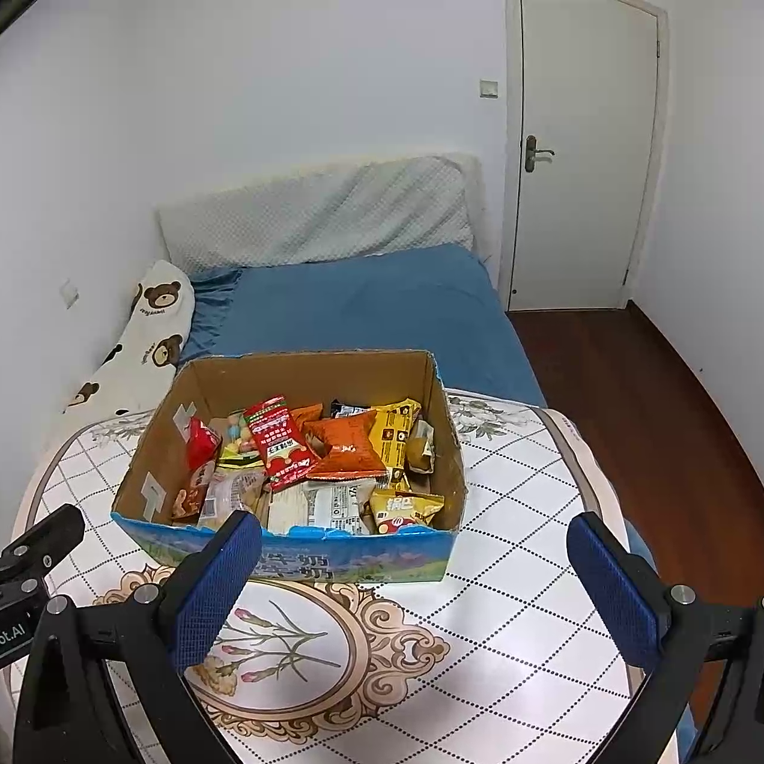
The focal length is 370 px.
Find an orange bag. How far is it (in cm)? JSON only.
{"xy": [345, 448], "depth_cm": 37.0}
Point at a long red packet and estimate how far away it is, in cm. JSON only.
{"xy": [281, 440], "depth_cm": 40.9}
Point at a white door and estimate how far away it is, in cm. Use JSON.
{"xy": [583, 149], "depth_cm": 132.5}
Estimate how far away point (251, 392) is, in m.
0.46
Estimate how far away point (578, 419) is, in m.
1.45
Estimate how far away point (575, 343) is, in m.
1.80
